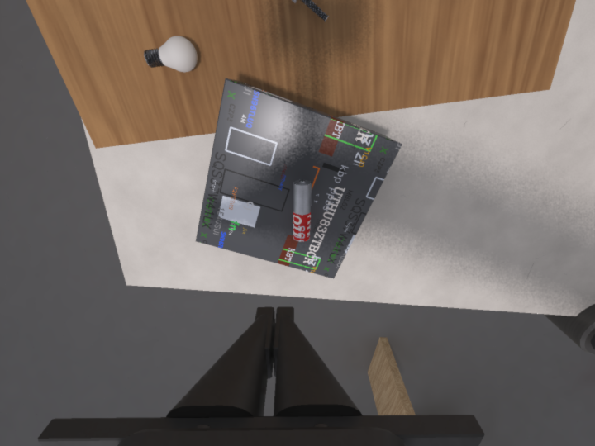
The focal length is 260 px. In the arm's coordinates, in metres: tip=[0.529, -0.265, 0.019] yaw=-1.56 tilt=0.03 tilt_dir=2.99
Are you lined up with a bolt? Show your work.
Bolt: at (314, 8)
Going straight down, the gripper lands at: (284, 223)
Offset right in the image ~ 0.024 m
Offset up in the image ~ 0.157 m
Image right, in the arm's axes = (cos(yaw), sin(yaw)) = (cos(-1.56), sin(-1.56)) = (0.011, -1.000)
Image up, in the arm's axes = (-sin(yaw), cos(yaw)) = (1.000, 0.011)
Move = offset right * image right + offset up * image up = 0.024 * (0.011, -1.000) + 0.157 * (1.000, 0.011) = (0.157, -0.022) m
New position = tip + move = (0.529, -0.265) + (0.157, -0.022) = (0.686, -0.287) m
Distance to move = sqrt(0.157**2 + (-0.022)**2) = 0.159 m
Lined up (within 0.02 m)? 0.159 >= 0.02, so no
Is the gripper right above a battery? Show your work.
Battery: at (302, 210)
Going straight down, the gripper lands at: (284, 223)
Offset right in the image ~ 0.014 m
Offset up in the image ~ 0.020 m
Image right, in the arm's axes = (cos(yaw), sin(yaw)) = (cos(-1.56), sin(-1.56)) = (0.011, -1.000)
Image up, in the arm's axes = (-sin(yaw), cos(yaw)) = (1.000, 0.011)
Move = offset right * image right + offset up * image up = 0.014 * (0.011, -1.000) + 0.020 * (1.000, 0.011) = (0.020, -0.014) m
New position = tip + move = (0.529, -0.265) + (0.020, -0.014) = (0.549, -0.279) m
Distance to move = sqrt(0.020**2 + (-0.014)**2) = 0.024 m
Lined up (within 0.02 m)? 0.024 >= 0.02, so no
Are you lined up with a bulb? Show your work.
Bulb: at (173, 54)
Going straight down, the gripper lands at: (284, 223)
Offset right in the image ~ -0.080 m
Offset up in the image ~ 0.127 m
Image right, in the arm's axes = (cos(yaw), sin(yaw)) = (cos(-1.56), sin(-1.56)) = (0.011, -1.000)
Image up, in the arm's axes = (-sin(yaw), cos(yaw)) = (1.000, 0.011)
Move = offset right * image right + offset up * image up = -0.080 * (0.011, -1.000) + 0.127 * (1.000, 0.011) = (0.126, 0.081) m
New position = tip + move = (0.529, -0.265) + (0.126, 0.081) = (0.655, -0.184) m
Distance to move = sqrt(0.126**2 + 0.081**2) = 0.150 m
Lined up (within 0.02 m)? 0.150 >= 0.02, so no
